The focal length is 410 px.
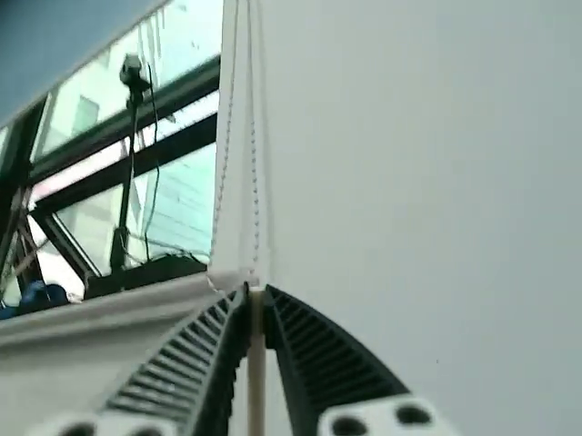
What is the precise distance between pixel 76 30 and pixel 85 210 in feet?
1.74

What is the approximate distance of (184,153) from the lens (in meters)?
1.03

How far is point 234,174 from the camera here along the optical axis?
521 mm

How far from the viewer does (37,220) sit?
1.36m

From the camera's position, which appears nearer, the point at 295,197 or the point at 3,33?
the point at 295,197

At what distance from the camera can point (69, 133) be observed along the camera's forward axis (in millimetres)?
1314

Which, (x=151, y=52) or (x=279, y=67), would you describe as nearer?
(x=279, y=67)

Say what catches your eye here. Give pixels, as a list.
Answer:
- wooden chopstick [256,385]
- window [117,181]
- white wall [419,163]

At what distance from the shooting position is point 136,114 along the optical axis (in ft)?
3.37

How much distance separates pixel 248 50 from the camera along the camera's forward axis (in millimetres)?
625

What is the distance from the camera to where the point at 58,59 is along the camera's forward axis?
97.3 centimetres

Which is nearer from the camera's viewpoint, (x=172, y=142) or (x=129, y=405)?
(x=129, y=405)

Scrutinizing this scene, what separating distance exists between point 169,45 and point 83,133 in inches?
15.61

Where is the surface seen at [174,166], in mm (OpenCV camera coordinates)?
(-301, -138, 1073)

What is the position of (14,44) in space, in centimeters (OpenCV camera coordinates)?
(-77.8, -49.3, 115.5)

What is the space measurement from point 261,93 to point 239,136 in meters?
0.08

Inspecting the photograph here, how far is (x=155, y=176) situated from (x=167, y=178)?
3.2cm

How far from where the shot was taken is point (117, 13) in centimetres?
87.3
